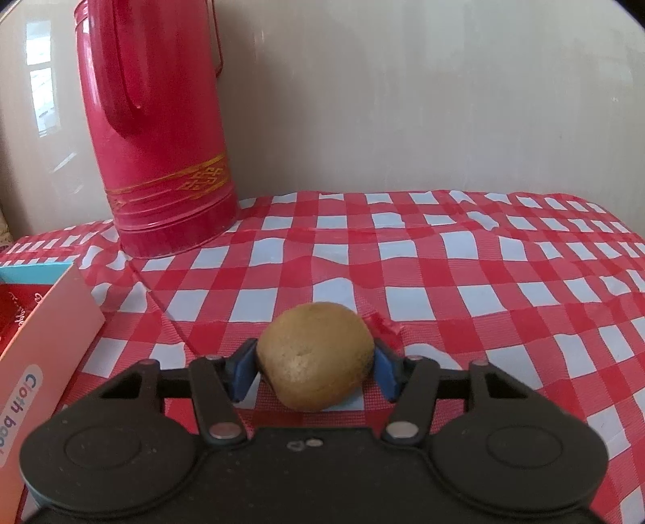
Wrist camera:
Input: Depth estimate for point column 323, row 268, please. Answer in cm. Roughly is fine.
Output: ~23 cm.
Input: From the camera's point of view, which is nearer: point column 73, row 149 or point column 480, row 73?
Output: Point column 480, row 73.
Input: So how much further back is point column 73, row 369 than point column 208, row 390, then (cm)? Roughly is fine.
Output: ~8 cm.
Input: So how far is point column 208, row 390 from point column 468, row 443 (cm)? Roughly is fine.
Output: ~6 cm.
